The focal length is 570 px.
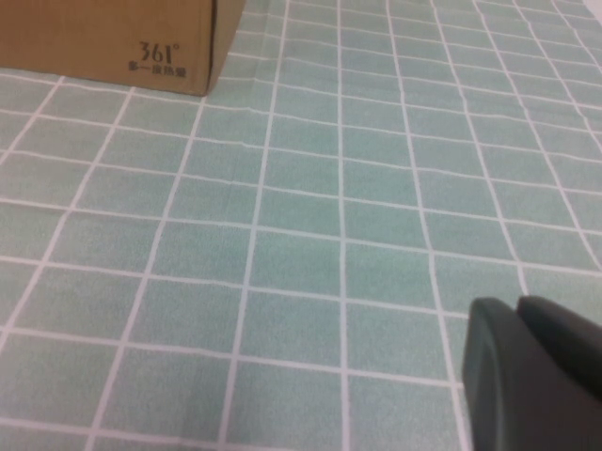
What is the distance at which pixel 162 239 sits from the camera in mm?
291

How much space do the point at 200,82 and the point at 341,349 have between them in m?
0.22

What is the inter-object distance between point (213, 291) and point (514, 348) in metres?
0.19

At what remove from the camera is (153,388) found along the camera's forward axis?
231mm

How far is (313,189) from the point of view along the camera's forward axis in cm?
33.5

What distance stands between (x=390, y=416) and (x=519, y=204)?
17.7cm

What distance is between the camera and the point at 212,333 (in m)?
0.25

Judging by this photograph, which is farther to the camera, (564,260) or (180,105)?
(180,105)

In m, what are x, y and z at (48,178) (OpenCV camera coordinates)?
(-0.136, -0.032, 0.313)

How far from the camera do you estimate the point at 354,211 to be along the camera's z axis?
1.068 feet

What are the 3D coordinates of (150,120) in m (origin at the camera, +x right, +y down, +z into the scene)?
(-0.094, -0.074, 0.363)

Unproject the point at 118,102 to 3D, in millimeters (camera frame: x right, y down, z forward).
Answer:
(-117, -88, 373)

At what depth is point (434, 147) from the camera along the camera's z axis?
38.3 cm

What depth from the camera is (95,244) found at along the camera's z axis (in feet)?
0.93

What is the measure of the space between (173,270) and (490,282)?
16.2 centimetres

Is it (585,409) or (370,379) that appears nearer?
(585,409)

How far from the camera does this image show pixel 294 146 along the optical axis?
0.36 m

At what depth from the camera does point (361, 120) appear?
15.56 inches

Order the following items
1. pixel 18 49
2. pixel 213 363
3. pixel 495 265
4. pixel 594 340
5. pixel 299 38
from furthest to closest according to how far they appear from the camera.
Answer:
pixel 299 38 → pixel 18 49 → pixel 495 265 → pixel 213 363 → pixel 594 340

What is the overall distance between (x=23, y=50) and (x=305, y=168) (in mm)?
199

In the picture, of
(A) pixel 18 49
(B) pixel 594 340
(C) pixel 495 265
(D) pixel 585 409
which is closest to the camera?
(D) pixel 585 409

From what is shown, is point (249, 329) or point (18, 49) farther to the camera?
point (18, 49)

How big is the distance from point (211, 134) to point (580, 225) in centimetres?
23.1
